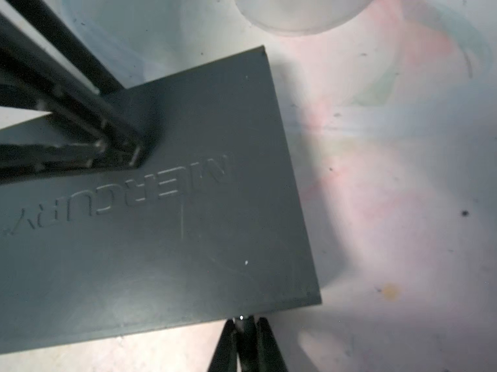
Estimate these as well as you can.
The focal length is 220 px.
(1) Estimate the sideways and vertical offset of the plug at 241,318 from the gripper's line of sight. Answer in mm.
Solution: 0 mm right, 13 mm up
